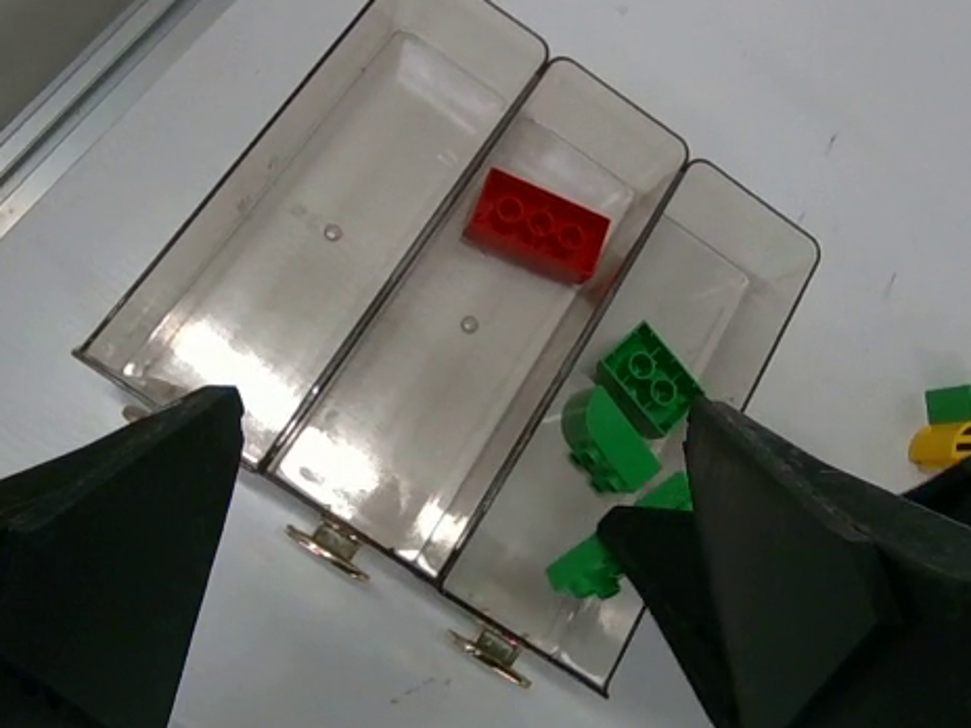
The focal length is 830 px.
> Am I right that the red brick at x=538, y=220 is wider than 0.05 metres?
No.
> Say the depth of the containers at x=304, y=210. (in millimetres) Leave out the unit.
388
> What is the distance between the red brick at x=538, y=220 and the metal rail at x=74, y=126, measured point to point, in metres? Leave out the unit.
0.221
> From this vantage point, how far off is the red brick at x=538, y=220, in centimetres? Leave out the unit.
39.6
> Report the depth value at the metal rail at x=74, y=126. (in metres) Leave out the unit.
0.379
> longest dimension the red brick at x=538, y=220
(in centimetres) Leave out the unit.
6.5
